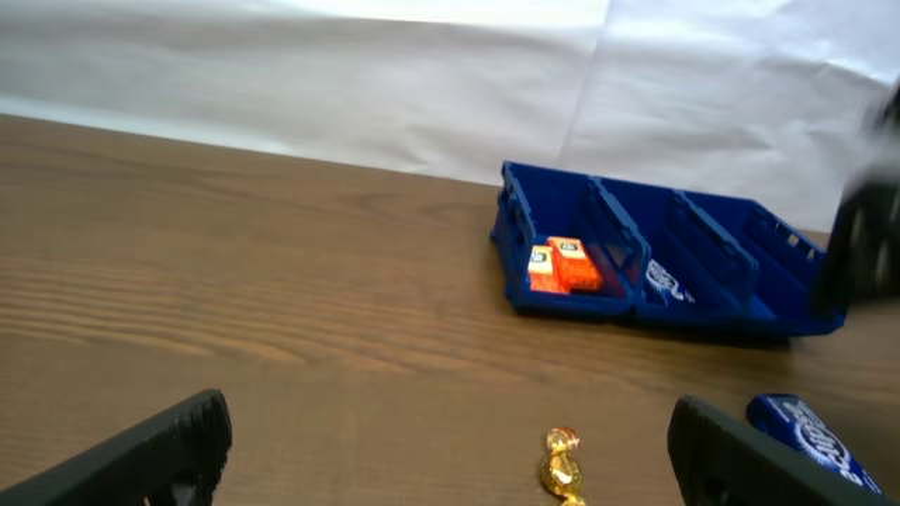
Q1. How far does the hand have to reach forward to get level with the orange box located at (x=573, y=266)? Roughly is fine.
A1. 0.29m

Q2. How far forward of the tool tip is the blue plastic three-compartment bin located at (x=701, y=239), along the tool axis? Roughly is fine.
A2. 0.34m

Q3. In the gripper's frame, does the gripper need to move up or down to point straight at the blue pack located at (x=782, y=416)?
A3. down

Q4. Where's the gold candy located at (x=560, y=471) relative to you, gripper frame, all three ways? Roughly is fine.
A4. right: 0.06m; down: 0.15m; forward: 0.11m

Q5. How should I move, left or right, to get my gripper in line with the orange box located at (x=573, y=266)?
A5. right

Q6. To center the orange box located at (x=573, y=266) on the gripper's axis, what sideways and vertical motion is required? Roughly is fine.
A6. right: 0.10m; down: 0.12m

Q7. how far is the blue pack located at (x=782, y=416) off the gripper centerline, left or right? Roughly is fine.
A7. right: 0.23m

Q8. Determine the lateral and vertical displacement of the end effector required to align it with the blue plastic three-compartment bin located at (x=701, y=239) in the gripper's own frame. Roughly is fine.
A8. right: 0.23m; down: 0.11m

